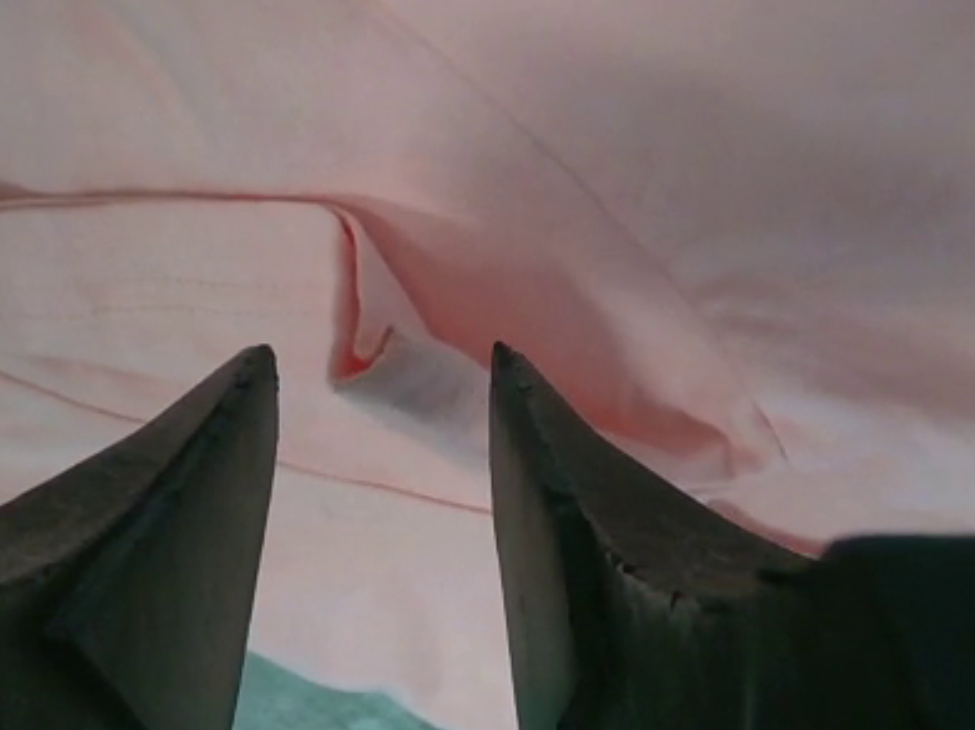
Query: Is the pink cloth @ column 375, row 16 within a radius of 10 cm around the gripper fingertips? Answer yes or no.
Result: Yes.
